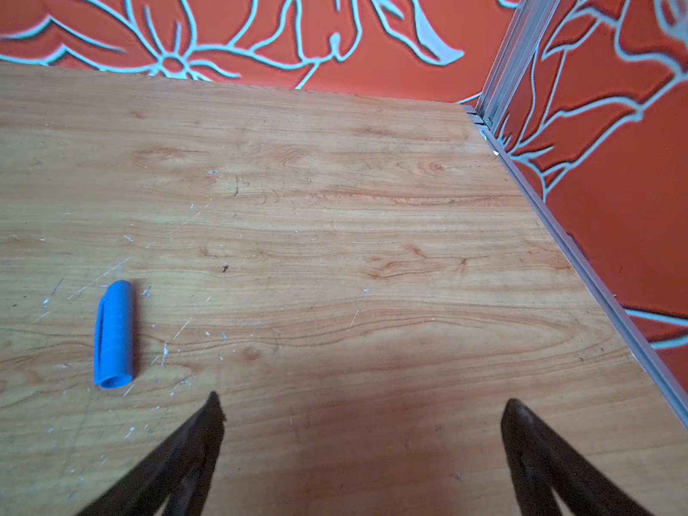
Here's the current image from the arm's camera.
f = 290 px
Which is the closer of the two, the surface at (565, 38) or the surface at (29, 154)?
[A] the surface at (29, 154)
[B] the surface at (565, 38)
A
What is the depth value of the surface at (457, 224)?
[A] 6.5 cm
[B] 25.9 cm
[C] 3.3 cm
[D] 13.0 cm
B
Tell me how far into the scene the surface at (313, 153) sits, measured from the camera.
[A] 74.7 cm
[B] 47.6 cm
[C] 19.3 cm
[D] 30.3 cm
D
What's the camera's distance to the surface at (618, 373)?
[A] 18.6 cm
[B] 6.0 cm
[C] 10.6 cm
A
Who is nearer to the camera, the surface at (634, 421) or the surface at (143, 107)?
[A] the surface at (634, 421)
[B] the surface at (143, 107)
A
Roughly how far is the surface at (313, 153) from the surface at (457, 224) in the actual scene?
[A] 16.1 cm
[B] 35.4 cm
A
